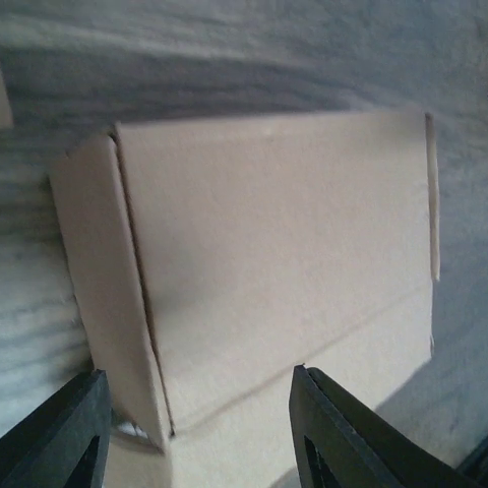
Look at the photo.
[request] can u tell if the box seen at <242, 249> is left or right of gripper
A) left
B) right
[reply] B)
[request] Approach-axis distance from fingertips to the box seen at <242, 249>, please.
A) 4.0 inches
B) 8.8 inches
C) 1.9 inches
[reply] C)
